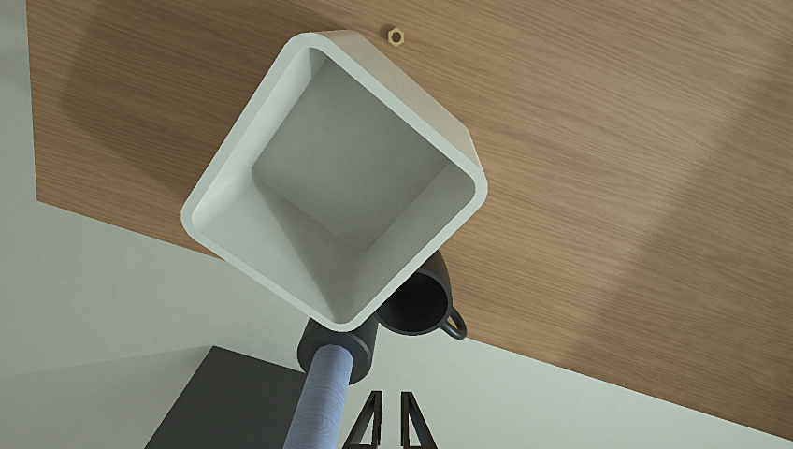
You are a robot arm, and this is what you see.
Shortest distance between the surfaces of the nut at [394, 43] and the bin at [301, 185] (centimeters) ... 1.1
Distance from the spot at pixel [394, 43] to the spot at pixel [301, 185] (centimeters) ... 15.9
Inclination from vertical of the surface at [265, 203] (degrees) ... 0
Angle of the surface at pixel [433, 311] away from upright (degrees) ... 2
